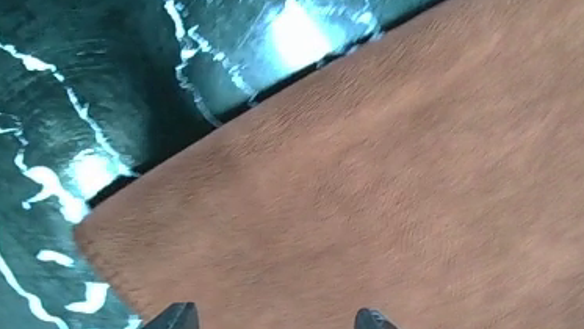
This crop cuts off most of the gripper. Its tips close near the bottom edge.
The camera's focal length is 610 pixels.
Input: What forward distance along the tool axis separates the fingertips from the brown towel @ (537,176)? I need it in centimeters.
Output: 9.0
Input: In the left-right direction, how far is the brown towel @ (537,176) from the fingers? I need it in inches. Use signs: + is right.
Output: 3.9
